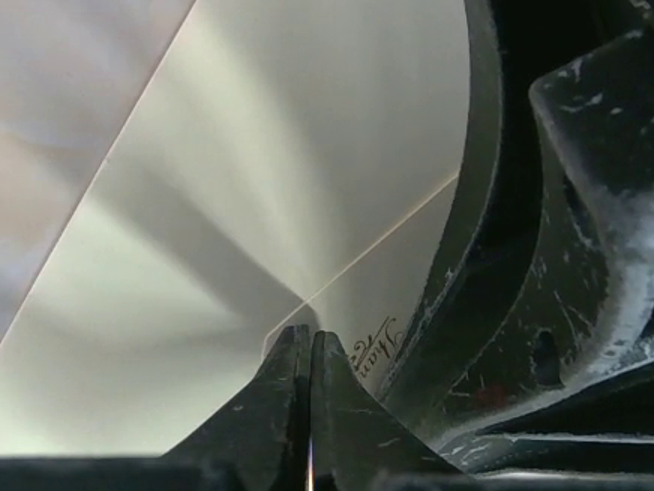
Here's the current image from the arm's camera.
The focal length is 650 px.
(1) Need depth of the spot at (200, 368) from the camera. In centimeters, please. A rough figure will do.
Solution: 14 centimeters
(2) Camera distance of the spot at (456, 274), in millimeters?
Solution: 123 millimeters
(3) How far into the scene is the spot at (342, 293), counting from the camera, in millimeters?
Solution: 155 millimeters
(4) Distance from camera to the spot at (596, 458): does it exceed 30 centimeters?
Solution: Nope
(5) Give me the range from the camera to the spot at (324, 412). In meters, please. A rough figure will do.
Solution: 0.09 meters
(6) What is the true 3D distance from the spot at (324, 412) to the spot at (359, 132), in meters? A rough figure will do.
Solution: 0.07 meters
